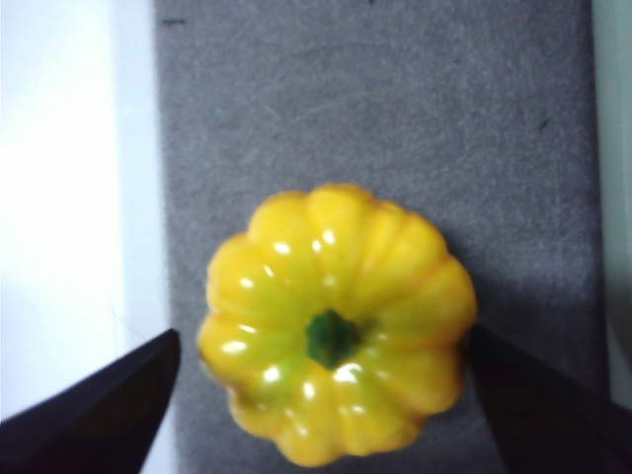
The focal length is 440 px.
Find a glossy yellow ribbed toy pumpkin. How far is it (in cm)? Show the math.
Position in the image: (336, 325)
Edge pixels: (238, 423), (434, 227)
Size in pixels = √((434 − 238)² + (423 − 227)²) = 277 px
Real size ≈ 7.2 cm
Depth = focal length × real size ÷ size in pixels = 440 × 7.2 ÷ 277 = 11.4 cm
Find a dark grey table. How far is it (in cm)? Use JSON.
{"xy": [395, 118], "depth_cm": 16.4}
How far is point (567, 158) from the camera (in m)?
0.161
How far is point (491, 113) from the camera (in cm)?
16.2
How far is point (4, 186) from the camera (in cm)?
17.1
